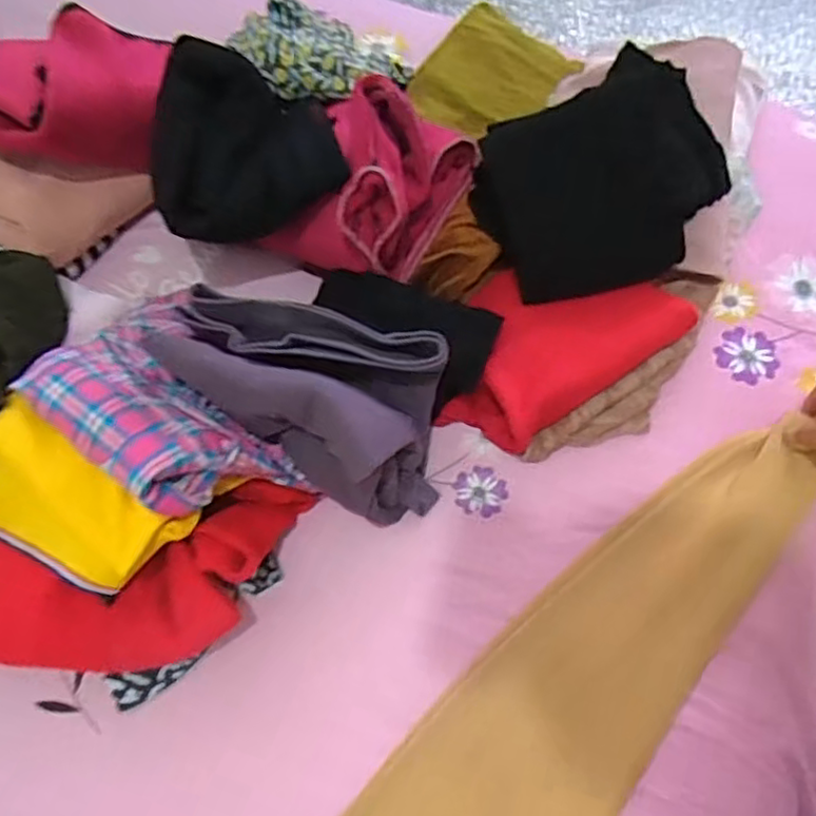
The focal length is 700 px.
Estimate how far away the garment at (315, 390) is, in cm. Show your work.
Opposite edges: (145, 345), (432, 413)
Physical size ≈ 24.5 cm
Size in the image = √((432 - 145)² + (413 - 345)²) = 295 px
Distance from the camera = focal length × physical size / size in the image = 700 × 24.5 / 295 = 58.1 cm
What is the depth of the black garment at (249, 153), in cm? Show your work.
Opposite edges: (210, 41), (210, 243)
Physical size ≈ 17.5 cm
Size in the image = 243 - 41 = 202 px
Distance from the camera = focal length × physical size / size in the image = 700 × 17.5 / 202 = 60.6 cm
